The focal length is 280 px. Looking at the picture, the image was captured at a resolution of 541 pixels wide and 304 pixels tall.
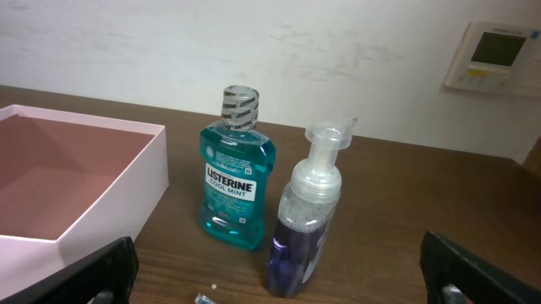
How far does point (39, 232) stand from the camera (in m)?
0.292

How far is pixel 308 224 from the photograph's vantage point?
0.712ft

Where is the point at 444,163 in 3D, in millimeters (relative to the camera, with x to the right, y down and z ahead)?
(364, 25, 563)

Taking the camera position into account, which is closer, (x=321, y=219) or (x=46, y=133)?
(x=321, y=219)

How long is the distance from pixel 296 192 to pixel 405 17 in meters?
0.464

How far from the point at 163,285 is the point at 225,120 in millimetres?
168

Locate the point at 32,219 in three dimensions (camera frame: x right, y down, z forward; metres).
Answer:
(-0.265, 0.077, 0.306)

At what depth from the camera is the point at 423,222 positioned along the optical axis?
1.277 feet

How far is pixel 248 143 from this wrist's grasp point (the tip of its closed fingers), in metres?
0.154

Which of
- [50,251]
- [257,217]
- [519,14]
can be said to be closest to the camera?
[50,251]

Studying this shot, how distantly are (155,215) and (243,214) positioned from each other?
4.99 inches

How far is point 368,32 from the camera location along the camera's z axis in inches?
20.58

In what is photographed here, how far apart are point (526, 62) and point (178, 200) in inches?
26.53

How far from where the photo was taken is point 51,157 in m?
0.375

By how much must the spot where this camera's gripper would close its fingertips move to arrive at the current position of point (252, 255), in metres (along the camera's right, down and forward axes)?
(-0.017, 0.081, 0.209)

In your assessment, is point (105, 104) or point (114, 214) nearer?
point (114, 214)

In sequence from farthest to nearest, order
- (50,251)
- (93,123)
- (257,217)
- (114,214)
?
(93,123) → (257,217) → (114,214) → (50,251)

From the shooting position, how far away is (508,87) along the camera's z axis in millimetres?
545

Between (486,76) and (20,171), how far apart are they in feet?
2.621

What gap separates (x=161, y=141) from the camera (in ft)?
1.103

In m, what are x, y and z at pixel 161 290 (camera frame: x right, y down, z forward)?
(-0.100, 0.131, 0.255)

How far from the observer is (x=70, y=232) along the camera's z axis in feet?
0.610

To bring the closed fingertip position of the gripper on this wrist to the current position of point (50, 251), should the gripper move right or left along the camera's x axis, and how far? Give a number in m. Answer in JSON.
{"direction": "left", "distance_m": 0.142}

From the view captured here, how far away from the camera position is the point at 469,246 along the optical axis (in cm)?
36.0

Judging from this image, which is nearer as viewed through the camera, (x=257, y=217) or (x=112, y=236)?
(x=112, y=236)

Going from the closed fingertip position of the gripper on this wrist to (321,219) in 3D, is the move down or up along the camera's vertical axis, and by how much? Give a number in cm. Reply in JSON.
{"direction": "down", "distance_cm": 2.1}
